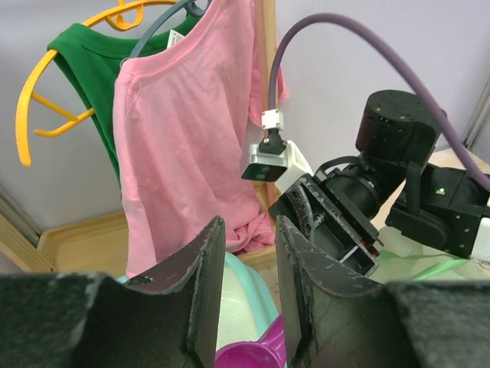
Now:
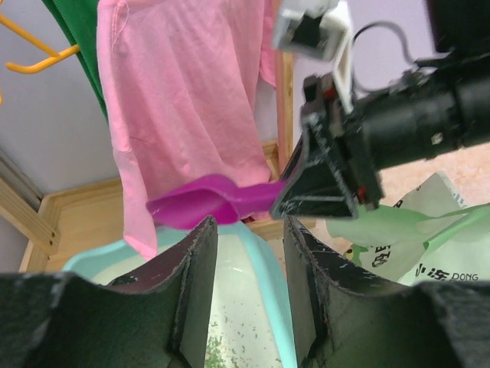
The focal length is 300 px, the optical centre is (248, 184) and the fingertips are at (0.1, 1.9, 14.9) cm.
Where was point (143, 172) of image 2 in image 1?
[148, 217]
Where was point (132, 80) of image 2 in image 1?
[141, 140]
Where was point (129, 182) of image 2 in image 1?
[135, 225]
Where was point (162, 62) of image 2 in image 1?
[166, 122]
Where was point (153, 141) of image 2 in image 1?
[157, 188]
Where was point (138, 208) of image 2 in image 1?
[142, 248]
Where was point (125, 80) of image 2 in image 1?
[135, 141]
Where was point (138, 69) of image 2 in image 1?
[147, 131]
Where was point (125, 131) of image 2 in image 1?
[134, 183]
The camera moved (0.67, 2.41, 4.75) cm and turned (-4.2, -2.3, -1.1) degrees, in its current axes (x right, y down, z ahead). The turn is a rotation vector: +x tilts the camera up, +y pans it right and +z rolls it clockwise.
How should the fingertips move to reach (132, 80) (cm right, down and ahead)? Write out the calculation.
In image 1: (141, 140)
Lens distortion: small
With the camera's turn undone = (141, 140) rotated by (4.2, 2.3, 1.1) degrees = (154, 116)
Parallax in y = 116 − 80 = 36 px
Pixels from centre = 116 − 184 = -68 px
Depth = (focal length × move down − pixels from centre × move ahead) / parallax = (300 × 2.41 − (-68) × 4.75) / 36 = (723 − (-323)) / 36 = 1046 / 36 = 29.1 cm
Right of the camera ≈ -11.5 cm
Down from the camera ≈ -10.2 cm
From the fingertips = (right, down, depth) − fingertips = (-11.5, -10.2, 29.1) − (0.1, 1.9, 14.9) = (-11.6, -12.1, 14.2) cm
Between the fingers? no
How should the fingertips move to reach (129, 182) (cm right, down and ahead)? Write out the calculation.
In image 1: (135, 225)
Lens distortion: small
With the camera's turn undone = (135, 225) rotated by (4.2, 2.3, 1.1) degrees = (149, 200)
Parallax in x = 149 − 129 = 20 px
Pixels from centre = 149 − 248 = -99 px
Depth = (focal length × move right − pixels from centre × move ahead) / parallax = (300 × 0.67 − (-99) × 4.75) / 20 = (201 − (-470.25)) / 20 = 671.25 / 20 = 33.6 cm
Right of the camera = (x − centre x) × depth / focal length = (129 − 248) × 33.6 / 300 = -13.3 cm
Down from the camera = (y − centre y) × depth / focal length = (182 − 184) × 33.6 / 300 = -0.2 cm
From the fingertips = (right, down, depth) − fingertips = (-13.3, -0.2, 33.6) − (0.1, 1.9, 14.9) = (-13.4, -2.1, 18.7) cm
Between the fingers? no
